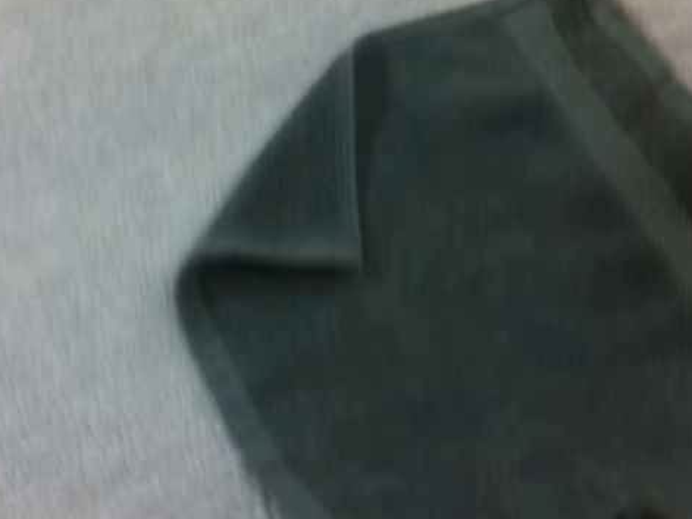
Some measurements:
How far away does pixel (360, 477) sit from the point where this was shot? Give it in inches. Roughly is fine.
~13 inches
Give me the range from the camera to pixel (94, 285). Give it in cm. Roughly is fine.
~35 centimetres
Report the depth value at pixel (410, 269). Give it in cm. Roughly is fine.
~36 centimetres
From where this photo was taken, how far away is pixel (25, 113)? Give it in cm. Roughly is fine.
~37 centimetres
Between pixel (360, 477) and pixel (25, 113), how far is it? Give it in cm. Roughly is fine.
~20 centimetres
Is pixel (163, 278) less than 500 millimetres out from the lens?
yes
